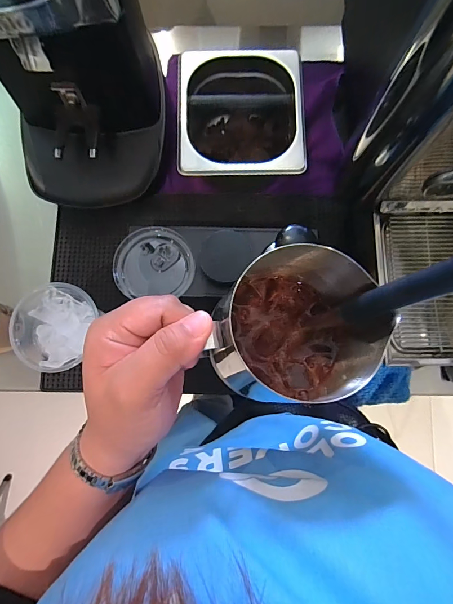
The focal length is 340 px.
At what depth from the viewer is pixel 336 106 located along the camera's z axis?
53.6 centimetres

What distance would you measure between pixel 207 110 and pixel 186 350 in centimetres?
43.2

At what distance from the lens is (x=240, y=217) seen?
0.53 meters

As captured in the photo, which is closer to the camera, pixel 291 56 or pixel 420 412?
pixel 291 56

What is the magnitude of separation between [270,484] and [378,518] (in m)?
0.06

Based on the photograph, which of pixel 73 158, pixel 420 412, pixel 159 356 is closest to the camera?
pixel 159 356

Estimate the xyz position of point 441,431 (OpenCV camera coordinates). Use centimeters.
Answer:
(79.7, 48.0, 125.3)

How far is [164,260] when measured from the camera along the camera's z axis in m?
0.42

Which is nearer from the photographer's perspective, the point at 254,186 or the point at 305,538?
the point at 305,538

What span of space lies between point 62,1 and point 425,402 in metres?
1.45

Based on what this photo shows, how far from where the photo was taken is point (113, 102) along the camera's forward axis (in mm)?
460

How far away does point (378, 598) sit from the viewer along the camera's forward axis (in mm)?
142

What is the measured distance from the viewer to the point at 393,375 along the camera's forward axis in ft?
1.28

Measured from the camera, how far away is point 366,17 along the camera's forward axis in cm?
46.8

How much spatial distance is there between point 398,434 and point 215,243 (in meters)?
1.20

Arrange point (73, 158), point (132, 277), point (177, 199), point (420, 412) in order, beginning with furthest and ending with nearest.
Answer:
point (420, 412) → point (177, 199) → point (73, 158) → point (132, 277)

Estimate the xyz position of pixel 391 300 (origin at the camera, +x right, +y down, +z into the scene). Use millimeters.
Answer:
(81, -1, 166)

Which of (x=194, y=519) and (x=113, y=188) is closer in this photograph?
(x=194, y=519)

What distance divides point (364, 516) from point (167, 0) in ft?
2.52

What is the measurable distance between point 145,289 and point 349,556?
1.089 feet

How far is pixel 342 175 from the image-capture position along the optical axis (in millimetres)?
420

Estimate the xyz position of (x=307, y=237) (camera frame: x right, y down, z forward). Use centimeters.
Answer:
(8.6, -6.8, 35.8)

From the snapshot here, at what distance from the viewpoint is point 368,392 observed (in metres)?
0.42
